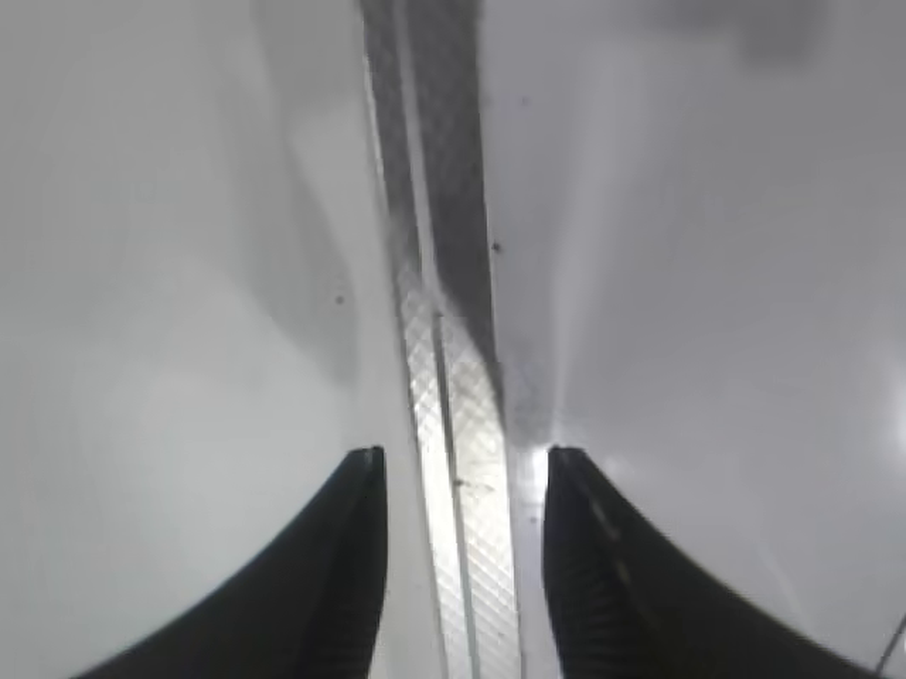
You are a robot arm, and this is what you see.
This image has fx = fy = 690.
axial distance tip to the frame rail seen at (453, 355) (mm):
23
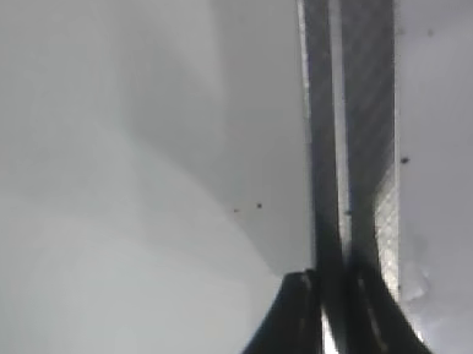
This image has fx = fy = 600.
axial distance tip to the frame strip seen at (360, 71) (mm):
12
